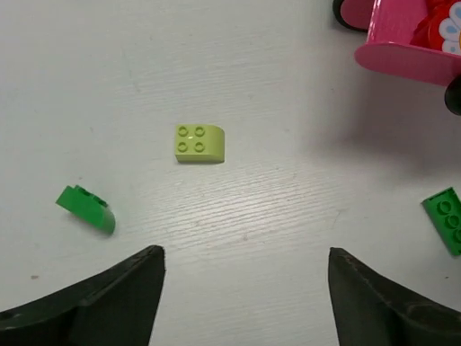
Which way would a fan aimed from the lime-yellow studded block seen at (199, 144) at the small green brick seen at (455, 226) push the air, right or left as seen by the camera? right
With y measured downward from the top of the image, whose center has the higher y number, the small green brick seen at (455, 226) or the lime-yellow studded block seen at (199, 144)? the small green brick
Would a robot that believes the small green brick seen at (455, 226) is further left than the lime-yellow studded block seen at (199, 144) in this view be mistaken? yes
